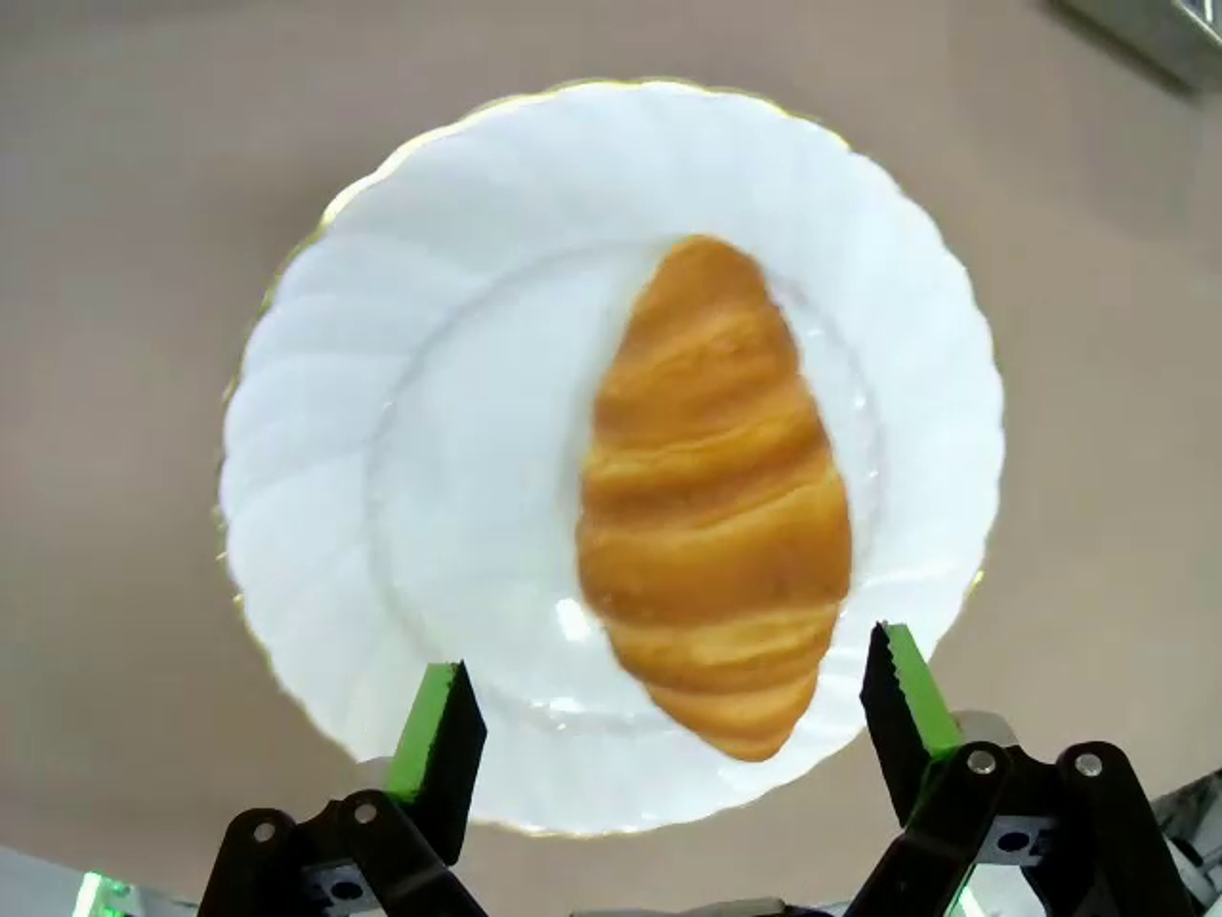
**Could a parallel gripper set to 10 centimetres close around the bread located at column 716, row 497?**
yes

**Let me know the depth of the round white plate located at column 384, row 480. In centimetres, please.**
approximately 16.9 centimetres

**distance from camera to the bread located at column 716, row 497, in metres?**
approximately 0.148 metres

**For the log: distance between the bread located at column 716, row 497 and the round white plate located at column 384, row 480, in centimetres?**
approximately 8.3 centimetres

